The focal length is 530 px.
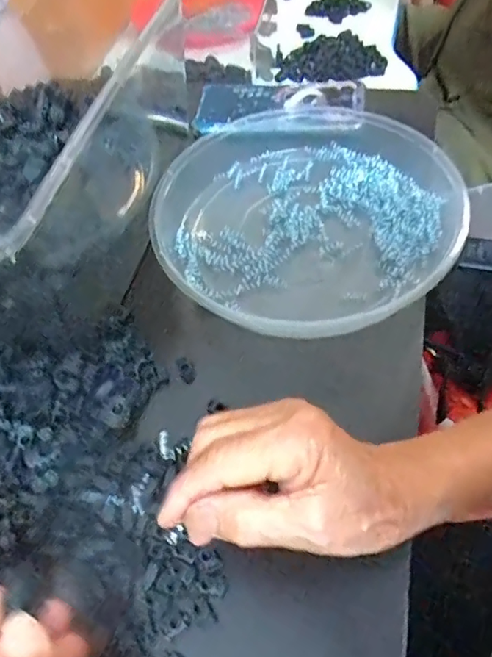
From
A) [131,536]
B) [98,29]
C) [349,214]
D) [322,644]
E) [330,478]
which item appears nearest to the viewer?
[330,478]

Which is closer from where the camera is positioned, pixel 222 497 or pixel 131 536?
pixel 222 497

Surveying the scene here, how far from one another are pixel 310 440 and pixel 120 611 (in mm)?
147

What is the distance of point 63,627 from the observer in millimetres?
233

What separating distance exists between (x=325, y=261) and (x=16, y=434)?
0.819 feet

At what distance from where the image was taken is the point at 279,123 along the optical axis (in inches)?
19.45

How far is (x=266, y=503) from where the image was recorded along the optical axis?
23.4cm

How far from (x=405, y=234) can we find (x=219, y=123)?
22.6 centimetres

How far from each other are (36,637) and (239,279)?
0.263 metres

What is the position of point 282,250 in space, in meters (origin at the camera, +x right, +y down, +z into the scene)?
(0.029, -0.062, 0.415)

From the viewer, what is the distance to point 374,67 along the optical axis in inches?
29.19

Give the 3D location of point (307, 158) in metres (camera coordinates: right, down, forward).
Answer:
(0.056, -0.154, 0.477)

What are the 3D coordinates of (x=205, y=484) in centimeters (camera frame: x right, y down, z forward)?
(-1.8, 7.1, 23.9)

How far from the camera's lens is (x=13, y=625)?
0.211 metres

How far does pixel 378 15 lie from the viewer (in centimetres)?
82.9

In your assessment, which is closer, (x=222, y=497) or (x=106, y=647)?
(x=222, y=497)

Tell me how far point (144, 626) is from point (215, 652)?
3.9 cm

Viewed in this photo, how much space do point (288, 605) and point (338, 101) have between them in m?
0.440

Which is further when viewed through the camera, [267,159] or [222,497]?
[267,159]

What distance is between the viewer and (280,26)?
2.623 ft

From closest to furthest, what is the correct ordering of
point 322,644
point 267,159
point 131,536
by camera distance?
point 322,644, point 131,536, point 267,159

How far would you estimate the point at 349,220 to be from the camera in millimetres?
429

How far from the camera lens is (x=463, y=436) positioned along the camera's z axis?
0.293 meters
